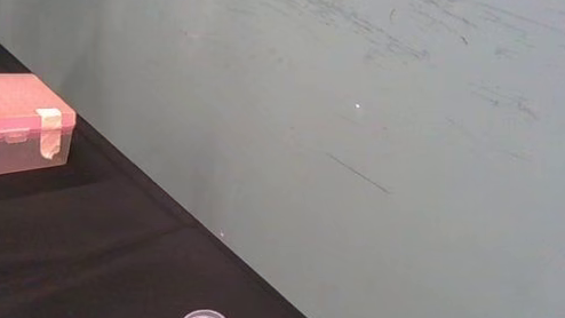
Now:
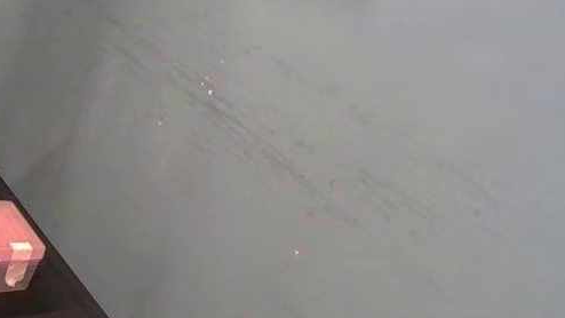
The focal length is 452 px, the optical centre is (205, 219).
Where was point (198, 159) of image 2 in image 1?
[234, 23]
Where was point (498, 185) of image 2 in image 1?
out of view
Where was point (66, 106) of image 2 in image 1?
[87, 0]
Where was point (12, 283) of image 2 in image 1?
[48, 156]
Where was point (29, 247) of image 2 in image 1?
[57, 113]
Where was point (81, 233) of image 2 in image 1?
[127, 134]
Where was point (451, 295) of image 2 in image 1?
[550, 117]
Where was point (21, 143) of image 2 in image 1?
[50, 53]
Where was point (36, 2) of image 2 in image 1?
out of view
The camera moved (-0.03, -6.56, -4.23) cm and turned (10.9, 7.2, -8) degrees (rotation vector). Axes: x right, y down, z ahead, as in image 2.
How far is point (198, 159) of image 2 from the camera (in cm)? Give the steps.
In image 1: (234, 23)
Lens distortion: small
With the camera's turn undone = (234, 23) rotated by (-10.9, -7.2, 8) degrees = (197, 120)
Shift in y = 120 - 159 = -39 px
Pixels from centre = 120 - 219 = -99 px
Depth = (focal length * move down - pixels from centre * move ahead) / shift = (452 * (-6.56) - (-99) * (-4.23)) / (-39) = (-2965.12 - 418.77) / (-39) = -3383.89 / (-39) = 86.8 cm
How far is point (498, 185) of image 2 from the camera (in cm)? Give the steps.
In image 1: out of view, so can't triangulate
Estimated depth ≈ 56.5 cm
